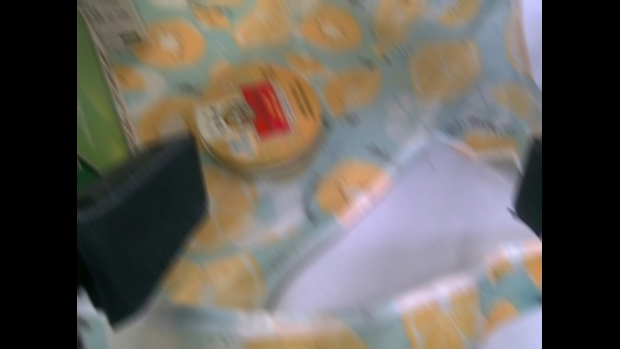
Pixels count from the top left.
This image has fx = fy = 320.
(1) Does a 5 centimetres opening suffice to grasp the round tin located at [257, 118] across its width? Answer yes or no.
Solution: No
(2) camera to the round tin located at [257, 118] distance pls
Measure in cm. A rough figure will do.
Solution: 17
